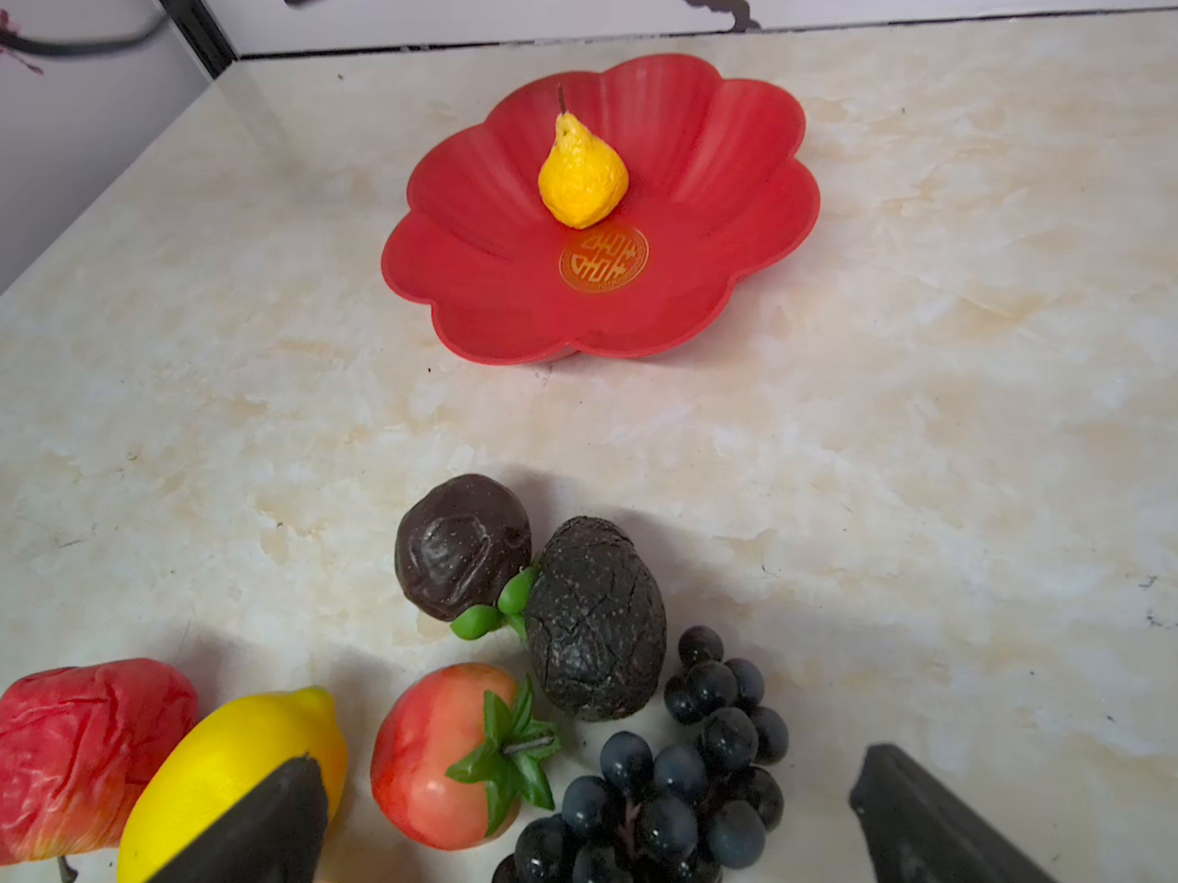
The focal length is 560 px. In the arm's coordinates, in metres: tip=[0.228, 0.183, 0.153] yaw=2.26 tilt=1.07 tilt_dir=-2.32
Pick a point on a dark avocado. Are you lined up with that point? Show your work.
Dark avocado: at (592, 613)
Spot straight below the gripper: (678, 831)
Gap right in the image ≈ -0.020 m
Gap up in the image ≈ 0.061 m
Image right, in the arm's axes = (cos(yaw), sin(yaw)) = (cos(2.26), sin(2.26)) = (-0.636, 0.772)
Image up, in the arm's axes = (-sin(yaw), cos(yaw)) = (-0.772, -0.636)
Move = gap right × image right + gap up × image up = -0.020 × (-0.636, 0.772) + 0.061 × (-0.772, -0.636) = (-0.034, -0.054) m
Goal = tip + move = (0.228, 0.183) + (-0.034, -0.054) = (0.194, 0.129) m
Distance to move = √((-0.034)² + (-0.054)²) = 0.064 m
Lined up (within 0.02 m)? 0.064 ≥ 0.02, so no
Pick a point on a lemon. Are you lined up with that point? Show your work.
Lemon: at (262, 729)
Spot straight below the gripper: (678, 831)
Gap right in the image ≈ -0.146 m
Gap up in the image ≈ 0.027 m
Image right, in the arm's axes = (cos(yaw), sin(yaw)) = (cos(2.26), sin(2.26)) = (-0.636, 0.772)
Image up, in the arm's axes = (-sin(yaw), cos(yaw)) = (-0.772, -0.636)
Move = gap right × image right + gap up × image up = -0.146 × (-0.636, 0.772) + 0.027 × (-0.772, -0.636) = (0.072, -0.130) m
Goal = tip + move = (0.228, 0.183) + (0.072, -0.130) = (0.300, 0.053) m
Distance to move = √(0.072² + (-0.130)²) = 0.149 m
Lined up (within 0.02 m)? 0.149 ≥ 0.02, so no
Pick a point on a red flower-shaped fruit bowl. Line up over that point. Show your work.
Red flower-shaped fruit bowl: at (532, 289)
Spot straight below the gripper: (678, 831)
Gap right in the image ≈ -0.073 m
Gap up in the image ≈ 0.283 m
Image right, in the arm's axes = (cos(yaw), sin(yaw)) = (cos(2.26), sin(2.26)) = (-0.636, 0.772)
Image up, in the arm's axes = (-sin(yaw), cos(yaw)) = (-0.772, -0.636)
Move = gap right × image right + gap up × image up = -0.073 × (-0.636, 0.772) + 0.283 × (-0.772, -0.636) = (-0.172, -0.236) m
Goal = tip + move = (0.228, 0.183) + (-0.172, -0.236) = (0.056, -0.053) m
Distance to move = √((-0.172)² + (-0.236)²) = 0.292 m
Lined up before the move (within 0.02 m)? 0.292 ≥ 0.02, so no
